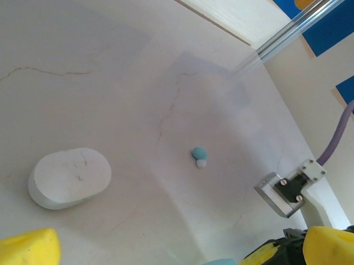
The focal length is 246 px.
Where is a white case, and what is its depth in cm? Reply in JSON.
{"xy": [69, 177], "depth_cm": 17.5}
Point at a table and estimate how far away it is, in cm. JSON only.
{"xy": [103, 81], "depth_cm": 28.1}
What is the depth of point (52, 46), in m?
0.26
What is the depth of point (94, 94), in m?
0.26
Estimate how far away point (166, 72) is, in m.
0.38
